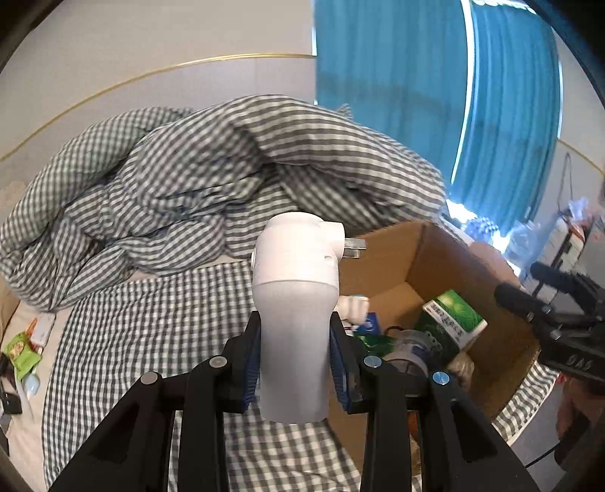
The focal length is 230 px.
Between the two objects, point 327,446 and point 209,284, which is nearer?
point 327,446

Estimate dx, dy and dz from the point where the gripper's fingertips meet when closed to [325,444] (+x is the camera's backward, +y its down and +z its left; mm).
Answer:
(-96, 201, -40)

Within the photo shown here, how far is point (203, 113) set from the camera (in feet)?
1.134

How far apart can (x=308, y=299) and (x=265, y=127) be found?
1.156 ft

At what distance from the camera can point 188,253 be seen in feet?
1.570

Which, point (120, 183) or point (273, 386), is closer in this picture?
point (273, 386)

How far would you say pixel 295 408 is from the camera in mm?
90

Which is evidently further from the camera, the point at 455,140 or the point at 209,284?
the point at 455,140

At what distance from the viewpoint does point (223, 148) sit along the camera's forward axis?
1.214ft

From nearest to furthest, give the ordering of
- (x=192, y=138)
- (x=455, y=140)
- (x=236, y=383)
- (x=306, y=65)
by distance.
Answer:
(x=236, y=383) < (x=192, y=138) < (x=306, y=65) < (x=455, y=140)

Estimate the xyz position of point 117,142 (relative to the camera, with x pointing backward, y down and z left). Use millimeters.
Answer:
(-364, -264, 398)

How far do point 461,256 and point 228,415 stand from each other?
1.394 ft

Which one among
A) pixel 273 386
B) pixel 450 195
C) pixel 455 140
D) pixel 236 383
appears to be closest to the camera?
pixel 236 383

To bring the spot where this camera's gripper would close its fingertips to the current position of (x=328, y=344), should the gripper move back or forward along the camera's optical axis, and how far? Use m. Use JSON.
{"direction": "back", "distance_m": 0.028}

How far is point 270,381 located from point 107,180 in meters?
0.615

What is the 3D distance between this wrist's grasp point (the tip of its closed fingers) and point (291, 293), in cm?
3.7

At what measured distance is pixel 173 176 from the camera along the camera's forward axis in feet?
1.257

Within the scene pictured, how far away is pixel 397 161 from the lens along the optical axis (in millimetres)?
357

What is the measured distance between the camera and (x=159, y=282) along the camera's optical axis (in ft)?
1.544

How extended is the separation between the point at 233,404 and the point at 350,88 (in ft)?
5.311

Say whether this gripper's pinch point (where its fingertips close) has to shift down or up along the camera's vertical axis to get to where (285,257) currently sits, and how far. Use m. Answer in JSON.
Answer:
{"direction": "up", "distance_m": 0.036}

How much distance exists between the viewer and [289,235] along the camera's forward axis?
10.8 cm

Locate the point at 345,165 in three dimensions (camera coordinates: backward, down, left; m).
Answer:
(-0.352, -0.152, -0.084)

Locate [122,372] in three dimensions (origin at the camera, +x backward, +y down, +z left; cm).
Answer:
(-29.5, 20.1, 30.4)

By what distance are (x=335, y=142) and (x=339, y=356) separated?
0.339 m

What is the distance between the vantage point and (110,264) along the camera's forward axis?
0.421 metres

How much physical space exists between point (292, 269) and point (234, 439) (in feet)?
0.930
